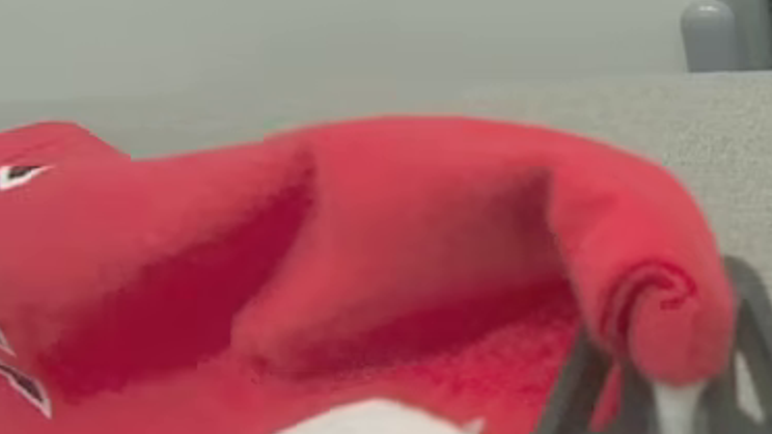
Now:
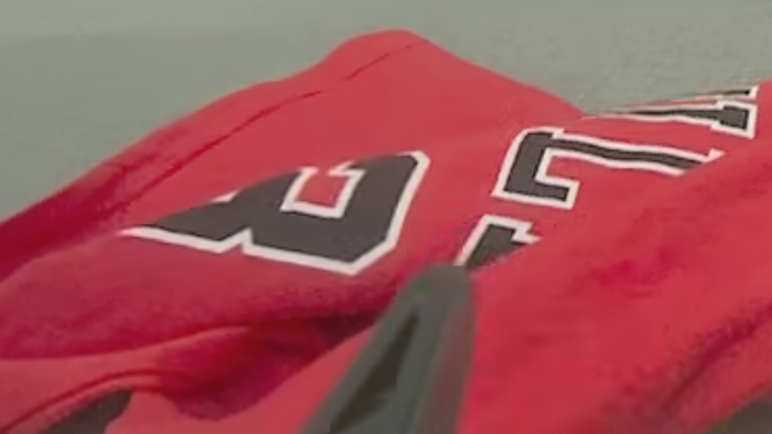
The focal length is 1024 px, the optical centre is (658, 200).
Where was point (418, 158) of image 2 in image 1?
hidden
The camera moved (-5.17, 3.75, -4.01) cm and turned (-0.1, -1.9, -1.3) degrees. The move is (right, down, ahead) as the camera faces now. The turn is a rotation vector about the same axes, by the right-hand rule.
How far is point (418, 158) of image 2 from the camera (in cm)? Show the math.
Same point in image 1: hidden, so can't triangulate
Estimated depth: about 25.5 cm
